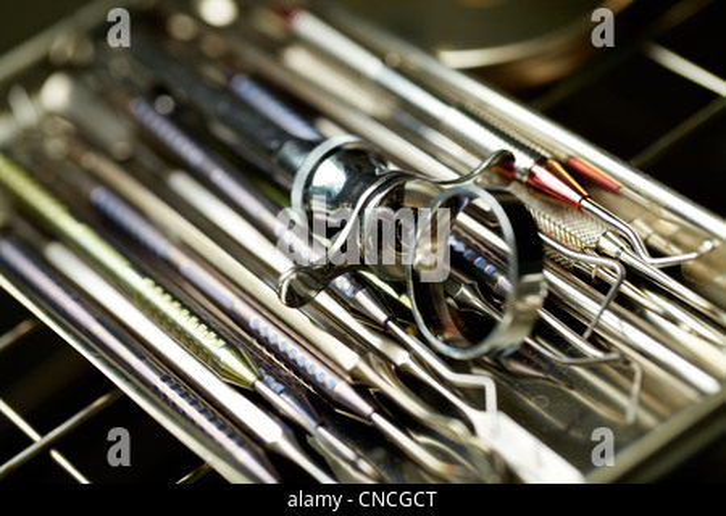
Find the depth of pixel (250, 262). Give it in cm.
29.8 cm.

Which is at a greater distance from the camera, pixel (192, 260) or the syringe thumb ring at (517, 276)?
Pixel (192, 260).

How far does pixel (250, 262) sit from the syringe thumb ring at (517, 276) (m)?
0.066 m.

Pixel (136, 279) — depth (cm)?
29.6 cm.

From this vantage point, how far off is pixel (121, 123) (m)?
0.338 m.

